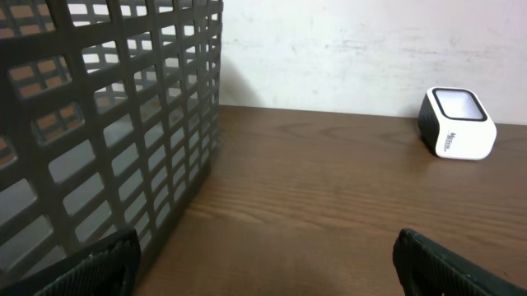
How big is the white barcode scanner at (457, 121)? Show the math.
Physical size ≈ 12.7 cm
Edge pixels: (454, 158), (460, 88)
Size in the image = √((460 - 454)² + (158 - 88)²) = 70 px
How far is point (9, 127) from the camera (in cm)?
10.7
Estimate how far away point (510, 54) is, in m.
0.49
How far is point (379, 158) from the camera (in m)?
0.45
